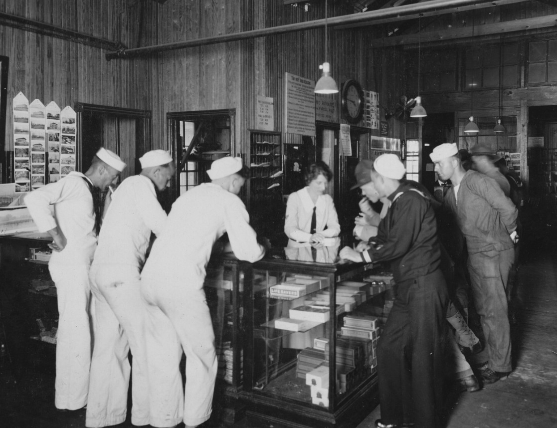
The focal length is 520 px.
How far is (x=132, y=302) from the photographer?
353 centimetres

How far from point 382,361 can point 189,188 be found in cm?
441

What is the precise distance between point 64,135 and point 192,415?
3467 mm

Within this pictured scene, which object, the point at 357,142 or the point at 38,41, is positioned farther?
the point at 357,142

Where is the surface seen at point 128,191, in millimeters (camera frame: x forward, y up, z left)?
(3583, 151, 1019)

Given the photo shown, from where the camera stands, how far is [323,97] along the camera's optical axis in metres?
7.90

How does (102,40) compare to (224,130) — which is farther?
(224,130)

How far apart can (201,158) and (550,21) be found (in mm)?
6443

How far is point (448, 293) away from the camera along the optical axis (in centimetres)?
354

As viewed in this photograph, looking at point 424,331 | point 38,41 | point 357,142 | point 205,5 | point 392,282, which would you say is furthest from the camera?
point 357,142

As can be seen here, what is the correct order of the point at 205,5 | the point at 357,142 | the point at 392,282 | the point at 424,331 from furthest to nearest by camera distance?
the point at 357,142
the point at 205,5
the point at 392,282
the point at 424,331

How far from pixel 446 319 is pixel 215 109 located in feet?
12.2

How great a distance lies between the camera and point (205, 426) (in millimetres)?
3586

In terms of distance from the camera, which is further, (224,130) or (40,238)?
(224,130)

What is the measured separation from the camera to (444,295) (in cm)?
339

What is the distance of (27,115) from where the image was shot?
511 cm

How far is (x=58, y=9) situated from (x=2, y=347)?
133 inches

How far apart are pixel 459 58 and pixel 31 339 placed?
9.37 m

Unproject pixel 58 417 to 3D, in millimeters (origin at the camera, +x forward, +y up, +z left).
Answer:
(3783, -1457, 1572)

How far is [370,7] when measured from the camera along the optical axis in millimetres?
9232

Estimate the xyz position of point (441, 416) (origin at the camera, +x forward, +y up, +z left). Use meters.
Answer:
(3.40, -1.32, -1.06)

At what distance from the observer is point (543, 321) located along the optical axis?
237 inches

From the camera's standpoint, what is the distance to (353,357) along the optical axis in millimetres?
3731
